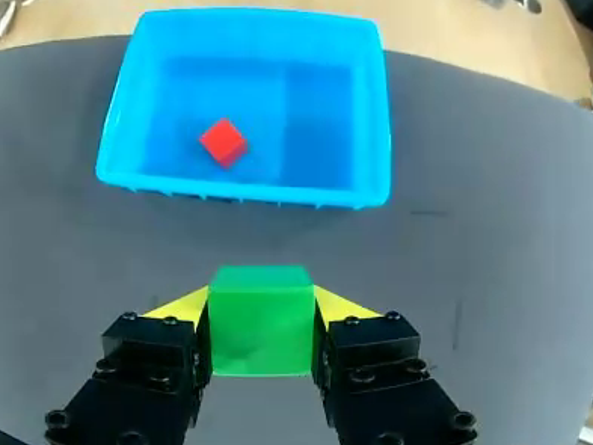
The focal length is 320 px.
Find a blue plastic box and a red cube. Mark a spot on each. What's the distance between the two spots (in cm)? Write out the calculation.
Blue plastic box: at (298, 77), depth ≈ 32.0 cm
Red cube: at (224, 142), depth ≈ 27.2 cm
Offset across the image ≈ 10.0 cm
Depth offset = 32.0 - 27.2 = 4.8 cm
Distance = √(offset across the image² + depth offset²) = √(10.0² + 4.8²) = 11.1 cm
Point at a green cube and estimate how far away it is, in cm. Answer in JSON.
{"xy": [261, 306], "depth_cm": 9.7}
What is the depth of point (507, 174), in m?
0.302
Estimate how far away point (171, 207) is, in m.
0.292
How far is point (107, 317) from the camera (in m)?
0.263
